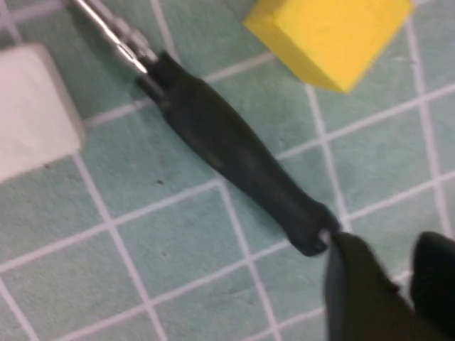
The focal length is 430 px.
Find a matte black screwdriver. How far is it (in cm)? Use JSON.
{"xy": [235, 153], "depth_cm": 16.6}
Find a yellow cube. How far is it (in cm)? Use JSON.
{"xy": [327, 35], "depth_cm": 15.0}
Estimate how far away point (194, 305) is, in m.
0.204
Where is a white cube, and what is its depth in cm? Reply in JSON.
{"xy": [31, 106], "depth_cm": 13.2}
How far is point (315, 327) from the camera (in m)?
0.222
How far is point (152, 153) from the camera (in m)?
0.177
